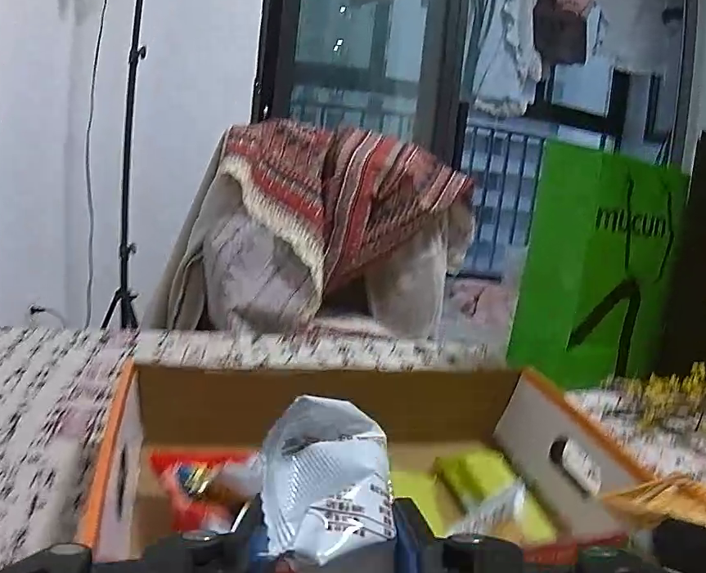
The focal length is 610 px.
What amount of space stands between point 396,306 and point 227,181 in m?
0.458

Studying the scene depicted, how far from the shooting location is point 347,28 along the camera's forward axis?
2.027 metres

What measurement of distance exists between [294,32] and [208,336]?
153.2cm

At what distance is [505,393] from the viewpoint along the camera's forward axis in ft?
1.687

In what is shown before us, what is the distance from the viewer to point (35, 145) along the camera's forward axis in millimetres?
1472

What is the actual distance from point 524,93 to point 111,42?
5.908 feet

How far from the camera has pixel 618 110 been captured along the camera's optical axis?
3.850 metres

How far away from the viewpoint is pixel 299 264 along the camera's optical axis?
1.146 m

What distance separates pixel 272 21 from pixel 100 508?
1897 mm

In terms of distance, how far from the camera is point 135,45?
1.561m

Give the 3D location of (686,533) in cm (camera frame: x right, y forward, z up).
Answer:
(11.2, 16.9, -7.8)

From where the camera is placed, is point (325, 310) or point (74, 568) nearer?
point (74, 568)

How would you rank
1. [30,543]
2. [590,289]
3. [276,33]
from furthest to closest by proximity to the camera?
1. [276,33]
2. [590,289]
3. [30,543]

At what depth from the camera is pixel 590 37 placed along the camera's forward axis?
9.689 feet

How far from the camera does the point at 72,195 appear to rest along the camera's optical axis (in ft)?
5.703

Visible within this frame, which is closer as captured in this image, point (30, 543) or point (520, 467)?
point (30, 543)

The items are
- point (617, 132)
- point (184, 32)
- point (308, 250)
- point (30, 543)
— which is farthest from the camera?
point (617, 132)

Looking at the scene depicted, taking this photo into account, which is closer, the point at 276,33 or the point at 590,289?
the point at 590,289

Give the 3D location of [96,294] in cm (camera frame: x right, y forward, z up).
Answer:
(-78.5, 177.0, -1.1)

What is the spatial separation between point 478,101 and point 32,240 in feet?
6.338

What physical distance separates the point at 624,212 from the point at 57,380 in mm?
607

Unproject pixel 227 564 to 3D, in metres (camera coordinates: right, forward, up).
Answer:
(-0.021, 0.093, -0.046)

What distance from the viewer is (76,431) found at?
1.488ft
